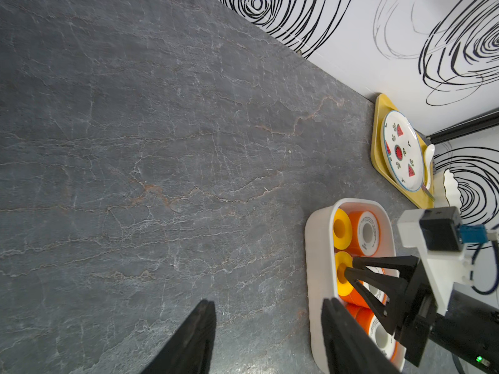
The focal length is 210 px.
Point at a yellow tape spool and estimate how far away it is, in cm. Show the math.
Position in the image: (341, 222)
Endpoints: (342, 210), (342, 249)
Size in pixels = 249 − 210 = 39 px
True size ≈ 5.6 cm
Distance = focal length × true size / size in pixels = 210 × 5.6 / 39 = 30.2 cm
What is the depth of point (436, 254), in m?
0.194
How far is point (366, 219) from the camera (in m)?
0.348
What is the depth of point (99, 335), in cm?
18.3
